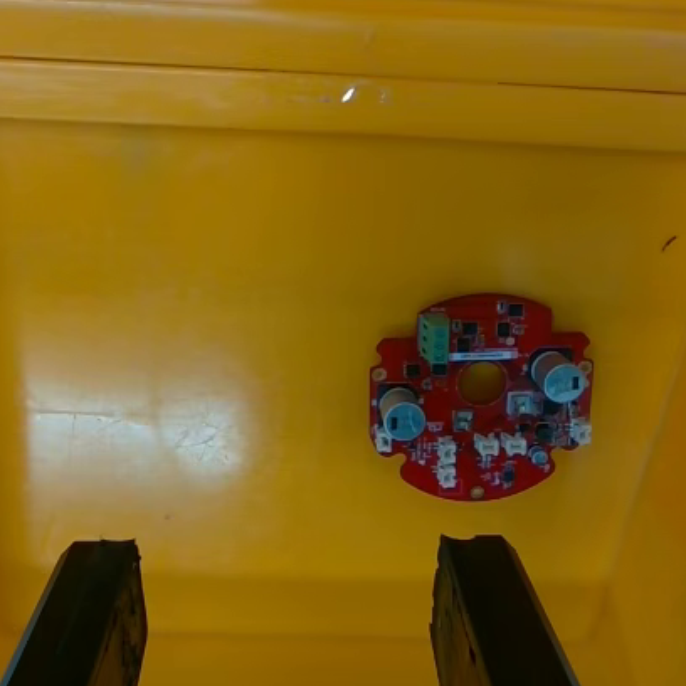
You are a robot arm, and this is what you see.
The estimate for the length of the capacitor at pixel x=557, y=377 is 2.1 cm.
